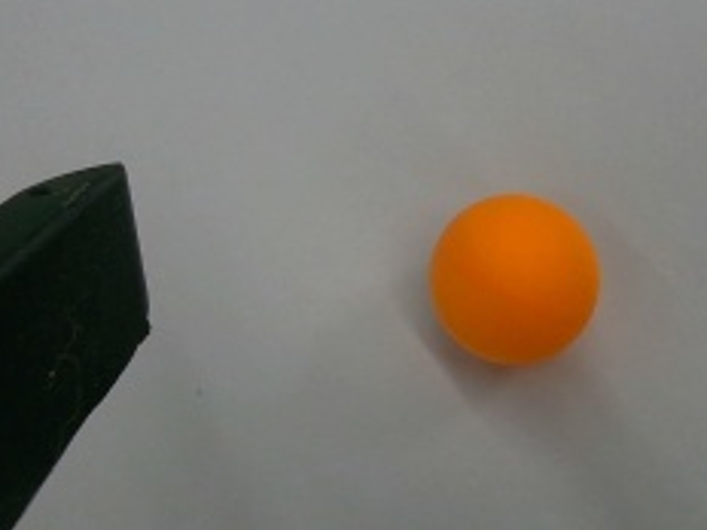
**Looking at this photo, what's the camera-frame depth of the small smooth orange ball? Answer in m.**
Approx. 0.142m.

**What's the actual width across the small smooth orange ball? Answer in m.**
Approx. 0.038m.

